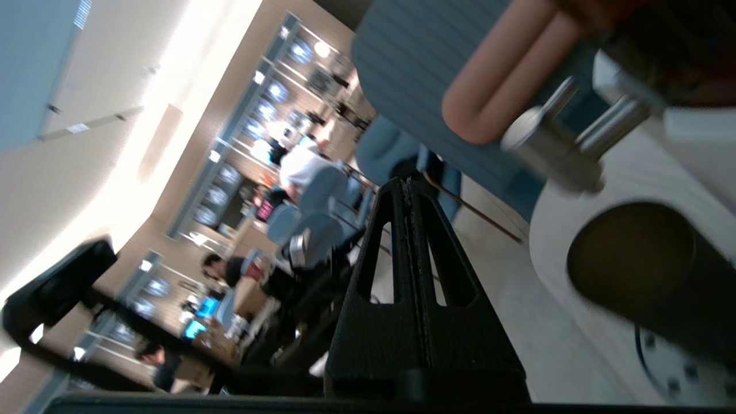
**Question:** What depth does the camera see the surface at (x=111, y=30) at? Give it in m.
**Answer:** About 3.566 m.

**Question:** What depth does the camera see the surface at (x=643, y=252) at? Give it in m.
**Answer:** About 0.209 m.

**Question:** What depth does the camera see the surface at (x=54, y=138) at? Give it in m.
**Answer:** About 3.621 m.

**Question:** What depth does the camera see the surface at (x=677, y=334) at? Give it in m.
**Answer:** About 0.222 m.

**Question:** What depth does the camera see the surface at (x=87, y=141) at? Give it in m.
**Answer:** About 4.084 m.

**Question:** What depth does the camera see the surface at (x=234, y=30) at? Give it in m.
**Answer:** About 4.773 m.

